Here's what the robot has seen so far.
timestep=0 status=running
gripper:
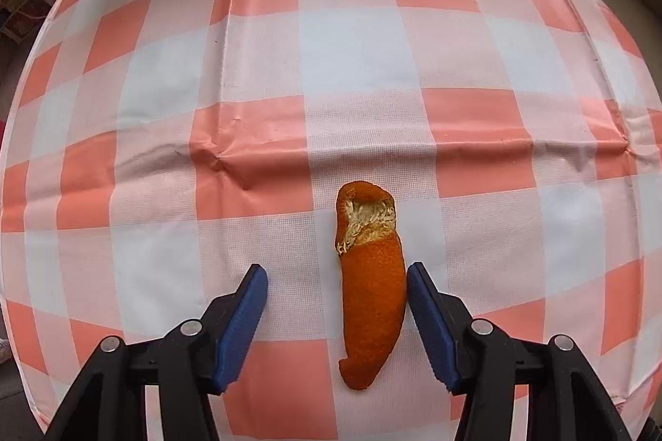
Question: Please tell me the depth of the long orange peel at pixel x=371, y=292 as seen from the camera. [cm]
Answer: 10.2 centimetres

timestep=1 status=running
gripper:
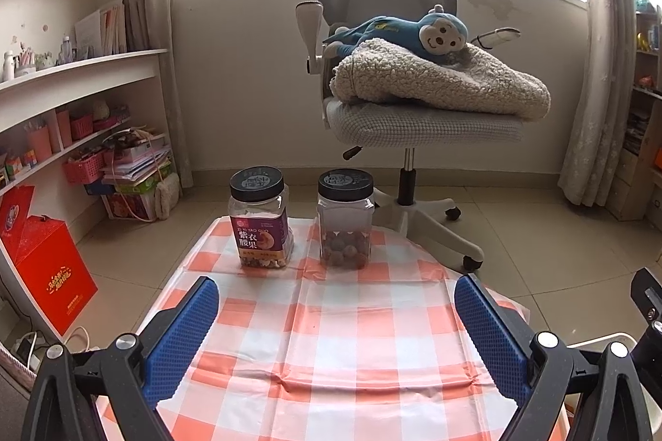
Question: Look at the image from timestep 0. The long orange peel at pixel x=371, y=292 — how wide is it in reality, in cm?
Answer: 2.4 centimetres

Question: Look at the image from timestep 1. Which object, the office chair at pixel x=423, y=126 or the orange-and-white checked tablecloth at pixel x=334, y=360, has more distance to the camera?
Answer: the office chair

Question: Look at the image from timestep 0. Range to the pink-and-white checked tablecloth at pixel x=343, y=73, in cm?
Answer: 13.3 centimetres

